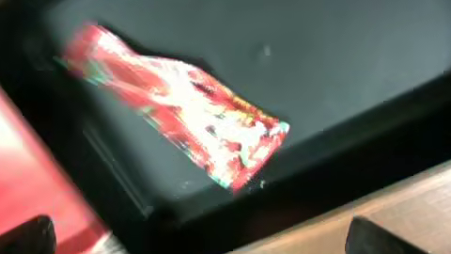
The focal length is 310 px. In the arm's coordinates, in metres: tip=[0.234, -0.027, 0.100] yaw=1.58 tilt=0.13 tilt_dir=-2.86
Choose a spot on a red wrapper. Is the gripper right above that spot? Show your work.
Red wrapper: at (183, 111)
Going straight down, the gripper lands at: (206, 125)
Error right in the image ~ -0.014 m
Error up in the image ~ 0.009 m
Image right, in the arm's axes = (cos(yaw), sin(yaw)) = (cos(1.58), sin(1.58)) = (-0.009, 1.000)
Image up, in the arm's axes = (-sin(yaw), cos(yaw)) = (-1.000, -0.009)
Move = error right * image right + error up * image up = -0.014 * (-0.009, 1.000) + 0.009 * (-1.000, -0.009) = (-0.009, -0.014) m
New position = tip + move = (0.234, -0.027) + (-0.009, -0.014) = (0.225, -0.041) m
Distance to move = sqrt((-0.009)**2 + (-0.014)**2) = 0.017 m
Lined up (within 0.02 m)? 0.017 < 0.02, so yes
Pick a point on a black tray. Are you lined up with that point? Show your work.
Black tray: at (344, 35)
Going straight down, the gripper lands at: (206, 125)
Error right in the image ~ 0.079 m
Error up in the image ~ 0.055 m
Image right, in the arm's axes = (cos(yaw), sin(yaw)) = (cos(1.58), sin(1.58)) = (-0.009, 1.000)
Image up, in the arm's axes = (-sin(yaw), cos(yaw)) = (-1.000, -0.009)
Move = error right * image right + error up * image up = 0.079 * (-0.009, 1.000) + 0.055 * (-1.000, -0.009) = (-0.056, 0.079) m
New position = tip + move = (0.234, -0.027) + (-0.056, 0.079) = (0.178, 0.052) m
Distance to move = sqrt((-0.056)**2 + 0.079**2) = 0.097 m
Lined up (within 0.02 m)? 0.097 >= 0.02, so no
